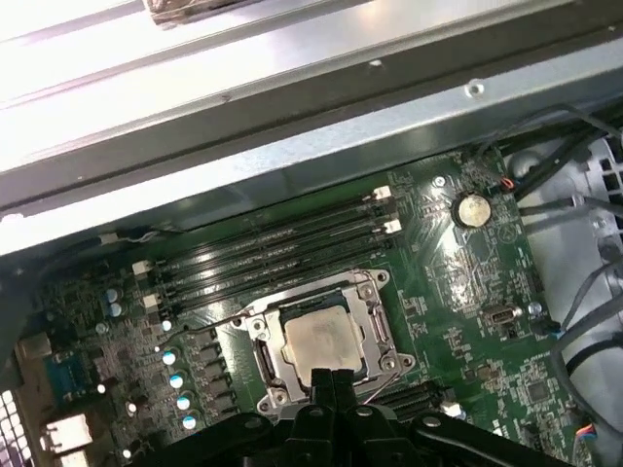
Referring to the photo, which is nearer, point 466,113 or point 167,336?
point 466,113

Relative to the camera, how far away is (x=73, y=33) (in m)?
0.26

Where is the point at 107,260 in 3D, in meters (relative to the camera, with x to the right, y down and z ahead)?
(-0.125, 0.014, 0.239)

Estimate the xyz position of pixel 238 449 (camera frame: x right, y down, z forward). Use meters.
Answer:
(-0.019, 0.057, 0.103)

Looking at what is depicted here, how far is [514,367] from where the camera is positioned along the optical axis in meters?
0.24

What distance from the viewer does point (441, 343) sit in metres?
0.24

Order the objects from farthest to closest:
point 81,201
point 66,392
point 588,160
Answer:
point 588,160, point 66,392, point 81,201

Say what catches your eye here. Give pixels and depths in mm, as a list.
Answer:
- cpu cover [265, 359]: 236 mm

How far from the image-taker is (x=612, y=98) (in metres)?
0.23

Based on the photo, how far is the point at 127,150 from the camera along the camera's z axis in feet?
0.30

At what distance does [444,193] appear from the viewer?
0.24 m

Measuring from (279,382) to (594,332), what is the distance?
0.21m

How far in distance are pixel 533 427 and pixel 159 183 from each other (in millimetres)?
270

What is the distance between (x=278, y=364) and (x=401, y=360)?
76mm

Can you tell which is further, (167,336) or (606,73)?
(167,336)

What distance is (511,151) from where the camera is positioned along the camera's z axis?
257mm

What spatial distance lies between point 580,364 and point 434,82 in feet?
0.84

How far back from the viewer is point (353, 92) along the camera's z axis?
0.09 meters
